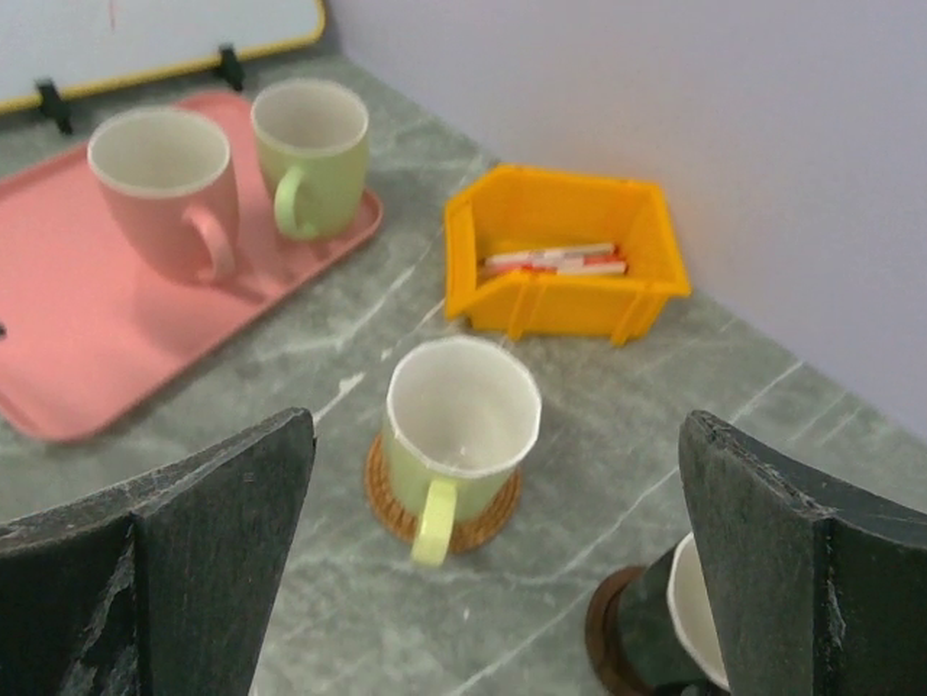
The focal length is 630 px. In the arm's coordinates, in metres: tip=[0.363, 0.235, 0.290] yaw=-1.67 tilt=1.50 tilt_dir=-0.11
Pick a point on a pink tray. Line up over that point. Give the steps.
Pink tray: pixel (109, 332)
Where the gripper would land: (416, 647)
Offset right in the image ≈ -0.233 m
Offset up in the image ≈ 0.188 m
Image right, in the arm's axes = (cos(yaw), sin(yaw)) = (cos(-1.67), sin(-1.67)) = (-0.099, -0.995)
Image up, in the arm's axes = (-sin(yaw), cos(yaw)) = (0.995, -0.099)
Move = offset right × image right + offset up × image up = -0.233 × (-0.099, -0.995) + 0.188 × (0.995, -0.099) = (0.210, 0.213) m
New position = tip + move = (0.363, 0.235) + (0.210, 0.213) = (0.573, 0.448) m
Distance to move = √(0.210² + 0.213²) = 0.299 m
Lined up before moving (within 0.02 m)? 0.299 ≥ 0.02, so no
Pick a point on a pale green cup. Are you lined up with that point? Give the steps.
Pale green cup: pixel (310, 115)
Where the gripper would land: (416, 647)
Offset right in the image ≈ -0.123 m
Offset up in the image ≈ 0.351 m
Image right, in the arm's axes = (cos(yaw), sin(yaw)) = (cos(-1.67), sin(-1.67)) = (-0.099, -0.995)
Image up, in the arm's axes = (-sin(yaw), cos(yaw)) = (0.995, -0.099)
Move = offset right × image right + offset up × image up = -0.123 × (-0.099, -0.995) + 0.351 × (0.995, -0.099) = (0.361, 0.088) m
New position = tip + move = (0.363, 0.235) + (0.361, 0.088) = (0.724, 0.323) m
Distance to move = √(0.361² + 0.088²) = 0.372 m
Lined up (within 0.02 m)? 0.372 ≥ 0.02, so no
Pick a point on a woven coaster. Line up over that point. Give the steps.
Woven coaster: pixel (394, 521)
Where the gripper would land: (416, 647)
Offset right in the image ≈ -0.021 m
Offset up in the image ≈ 0.072 m
Image right, in the arm's axes = (cos(yaw), sin(yaw)) = (cos(-1.67), sin(-1.67)) = (-0.099, -0.995)
Image up, in the arm's axes = (-sin(yaw), cos(yaw)) = (0.995, -0.099)
Move = offset right × image right + offset up × image up = -0.021 × (-0.099, -0.995) + 0.072 × (0.995, -0.099) = (0.074, 0.014) m
New position = tip + move = (0.363, 0.235) + (0.074, 0.014) = (0.437, 0.249) m
Distance to move = √(0.074² + 0.014²) = 0.075 m
Lined up before moving (within 0.02 m)? 0.075 ≥ 0.02, so no
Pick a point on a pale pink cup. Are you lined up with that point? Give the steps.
Pale pink cup: pixel (161, 148)
Where the gripper would land: (416, 647)
Offset right in the image ≈ -0.212 m
Offset up in the image ≈ 0.288 m
Image right, in the arm's axes = (cos(yaw), sin(yaw)) = (cos(-1.67), sin(-1.67)) = (-0.099, -0.995)
Image up, in the arm's axes = (-sin(yaw), cos(yaw)) = (0.995, -0.099)
Move = offset right × image right + offset up × image up = -0.212 × (-0.099, -0.995) + 0.288 × (0.995, -0.099) = (0.308, 0.182) m
New position = tip + move = (0.363, 0.235) + (0.308, 0.182) = (0.671, 0.417) m
Distance to move = √(0.308² + 0.182²) = 0.358 m
Lined up (within 0.02 m)? 0.358 ≥ 0.02, so no
